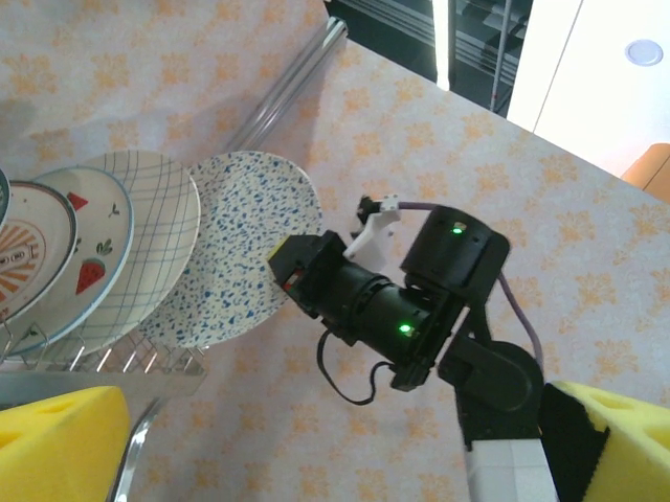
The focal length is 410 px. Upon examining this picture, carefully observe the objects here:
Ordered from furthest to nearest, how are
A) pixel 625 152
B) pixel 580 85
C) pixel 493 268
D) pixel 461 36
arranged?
pixel 461 36
pixel 625 152
pixel 580 85
pixel 493 268

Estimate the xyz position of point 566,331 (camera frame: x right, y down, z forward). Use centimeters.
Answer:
(34.1, 11.4, 58.7)

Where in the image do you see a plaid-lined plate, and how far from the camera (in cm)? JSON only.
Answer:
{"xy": [157, 209], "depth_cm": 44.0}

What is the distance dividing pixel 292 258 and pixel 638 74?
2.08m

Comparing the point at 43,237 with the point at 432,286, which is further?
the point at 43,237

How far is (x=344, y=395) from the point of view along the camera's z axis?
25.92 inches

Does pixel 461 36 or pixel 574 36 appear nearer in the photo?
pixel 574 36

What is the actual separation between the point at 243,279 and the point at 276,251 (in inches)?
2.15

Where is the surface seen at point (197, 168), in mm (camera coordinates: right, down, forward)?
(-163, -103, 507)

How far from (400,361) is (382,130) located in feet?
1.71

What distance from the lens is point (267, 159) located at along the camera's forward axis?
494 mm

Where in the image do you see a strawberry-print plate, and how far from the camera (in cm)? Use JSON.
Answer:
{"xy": [89, 246], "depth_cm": 39.8}

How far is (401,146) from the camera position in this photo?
2.344 ft

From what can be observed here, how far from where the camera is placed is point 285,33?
717 mm

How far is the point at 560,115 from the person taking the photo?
2285mm

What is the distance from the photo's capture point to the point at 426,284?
31.0cm

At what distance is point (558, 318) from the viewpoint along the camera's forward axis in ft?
1.95

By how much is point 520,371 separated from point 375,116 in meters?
0.58

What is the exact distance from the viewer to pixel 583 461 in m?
0.08
